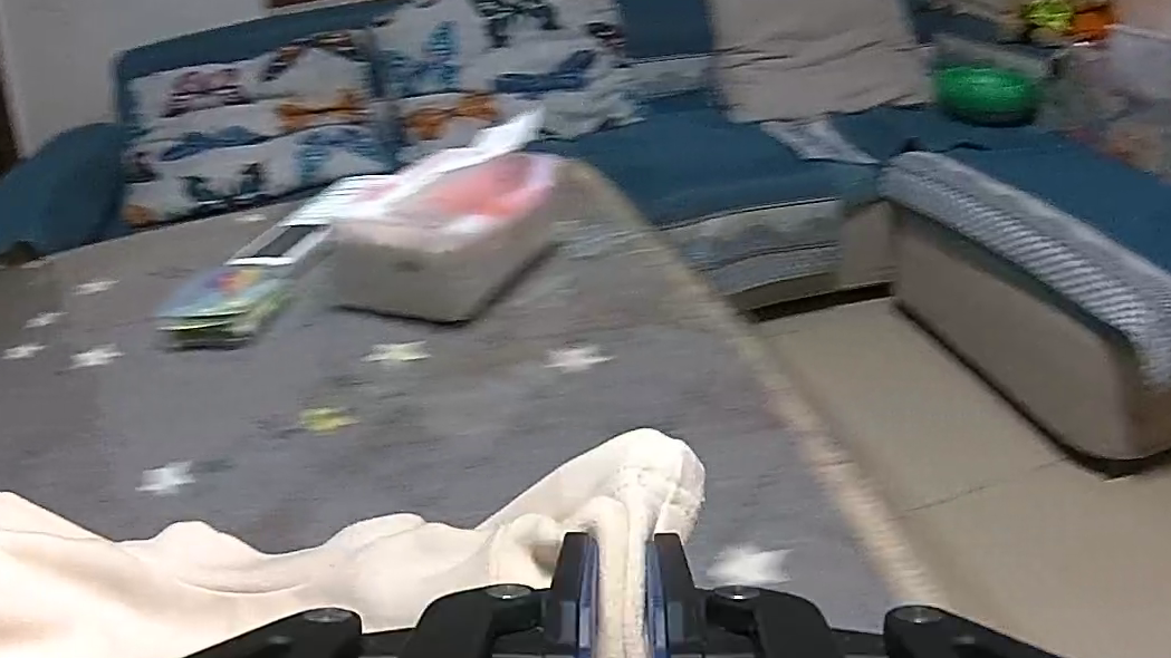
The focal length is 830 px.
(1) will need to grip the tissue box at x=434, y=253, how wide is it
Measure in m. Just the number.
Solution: 0.080
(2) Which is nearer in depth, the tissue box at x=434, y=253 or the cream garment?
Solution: cream garment
